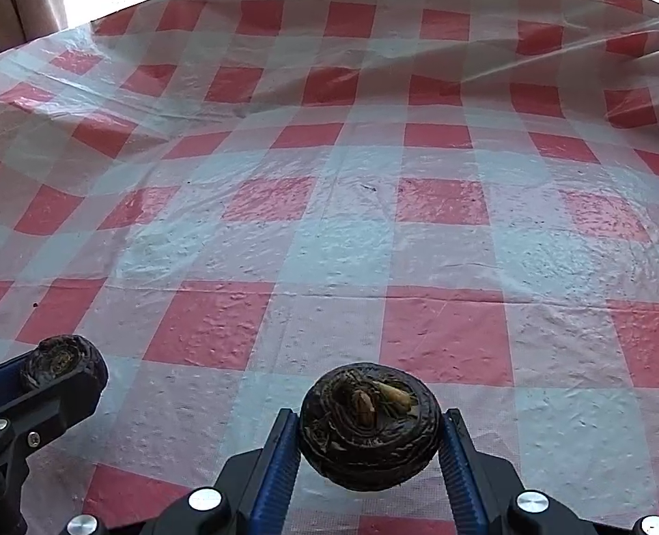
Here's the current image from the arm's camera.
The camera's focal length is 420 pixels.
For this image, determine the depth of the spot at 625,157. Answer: 30.7cm
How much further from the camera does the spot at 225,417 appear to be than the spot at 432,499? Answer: 3.6cm
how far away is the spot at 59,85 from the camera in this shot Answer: 37.9cm
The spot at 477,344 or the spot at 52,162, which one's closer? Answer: the spot at 477,344
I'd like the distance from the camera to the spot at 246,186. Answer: 30.3cm
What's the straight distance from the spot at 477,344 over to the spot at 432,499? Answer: 7.3cm
